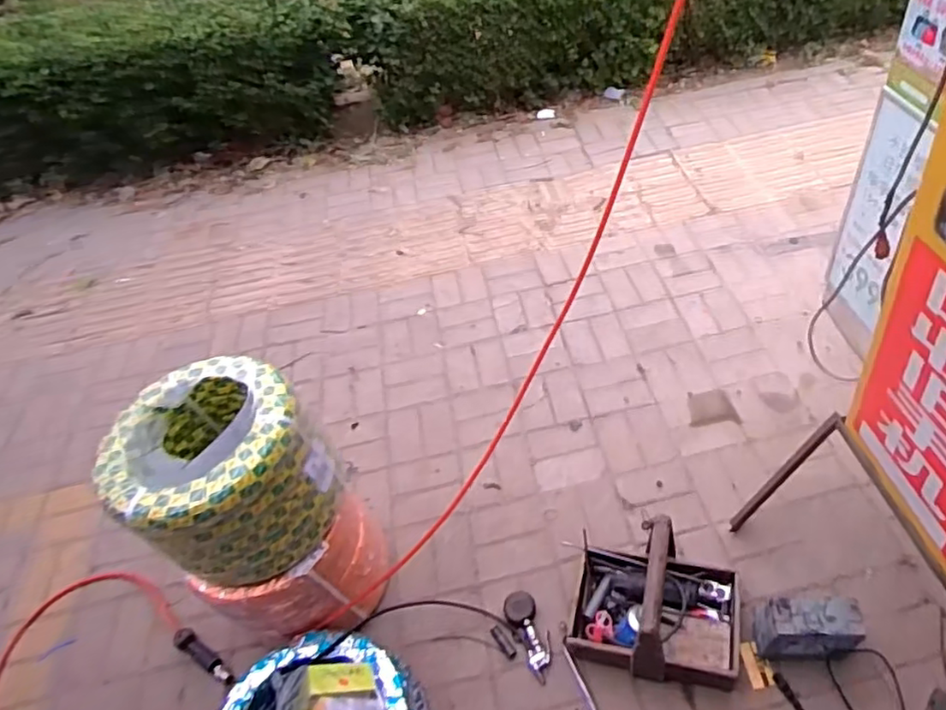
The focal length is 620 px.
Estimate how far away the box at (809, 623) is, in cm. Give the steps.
Edge pixels: (752, 629), (864, 626)
Physical span: about 23.8 cm
Span in the image = sqrt((864 - 752)^2 + (629 - 626)^2) = 112 px
Distance from the camera = focal length * physical span / span in the image = 620 * 23.8 / 112 = 131.8 cm
